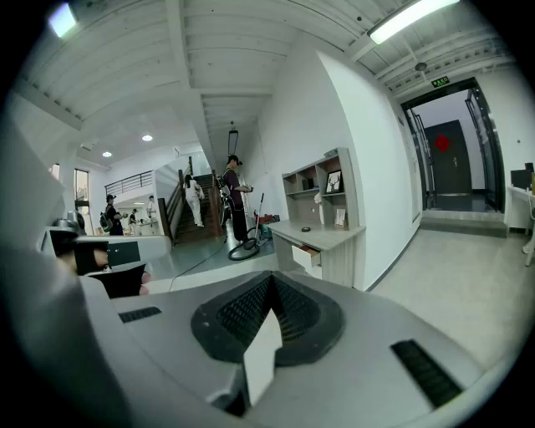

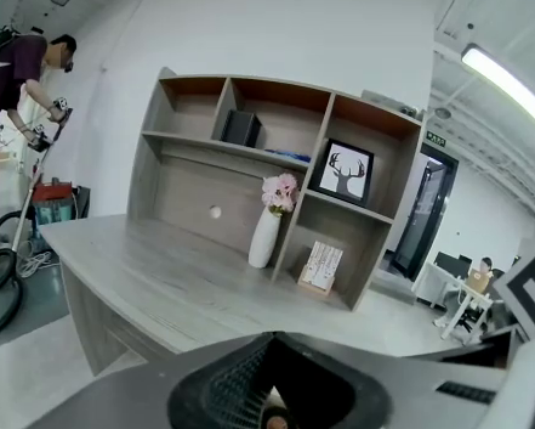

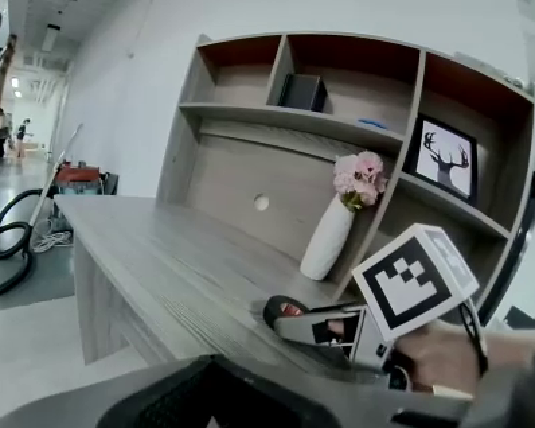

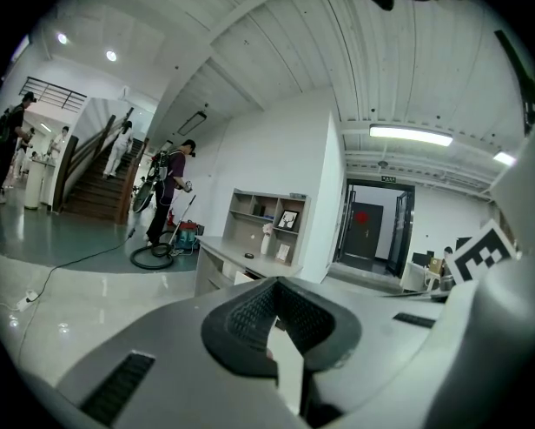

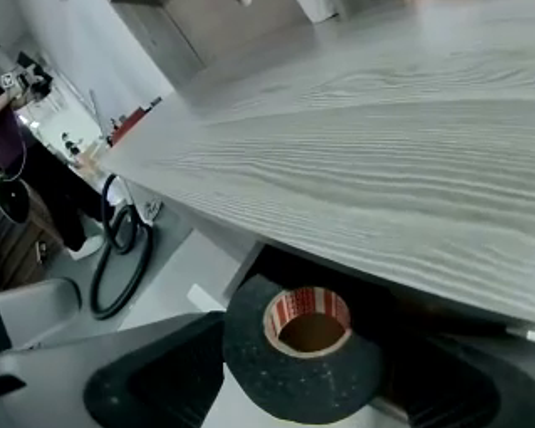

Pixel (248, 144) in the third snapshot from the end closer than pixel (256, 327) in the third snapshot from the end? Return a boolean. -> False
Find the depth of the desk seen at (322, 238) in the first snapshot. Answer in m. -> About 0.80 m.
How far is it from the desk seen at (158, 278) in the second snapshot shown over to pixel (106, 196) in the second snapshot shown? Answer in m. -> About 1.03 m.
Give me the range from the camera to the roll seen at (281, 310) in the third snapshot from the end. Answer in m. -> About 0.26 m.
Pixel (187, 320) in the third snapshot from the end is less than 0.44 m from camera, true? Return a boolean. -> True
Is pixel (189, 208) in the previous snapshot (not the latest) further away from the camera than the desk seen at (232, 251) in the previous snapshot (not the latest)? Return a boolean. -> True
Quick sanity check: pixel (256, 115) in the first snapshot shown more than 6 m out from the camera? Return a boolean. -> False
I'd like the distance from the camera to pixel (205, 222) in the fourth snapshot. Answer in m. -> About 2.09 m.
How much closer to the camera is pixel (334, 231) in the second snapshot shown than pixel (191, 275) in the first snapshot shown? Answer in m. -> 0.76 m.
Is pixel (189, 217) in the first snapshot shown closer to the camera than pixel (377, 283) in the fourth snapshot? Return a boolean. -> False
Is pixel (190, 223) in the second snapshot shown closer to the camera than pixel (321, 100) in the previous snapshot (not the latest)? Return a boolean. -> True
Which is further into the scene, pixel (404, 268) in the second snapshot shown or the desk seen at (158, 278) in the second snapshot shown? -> Pixel (404, 268) in the second snapshot shown.
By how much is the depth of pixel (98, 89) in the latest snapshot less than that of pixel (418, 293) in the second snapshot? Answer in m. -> 0.41 m.
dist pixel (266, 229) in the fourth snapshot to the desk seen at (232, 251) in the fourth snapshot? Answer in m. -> About 0.36 m.
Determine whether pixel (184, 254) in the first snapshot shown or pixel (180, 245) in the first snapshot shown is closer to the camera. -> Pixel (184, 254) in the first snapshot shown.
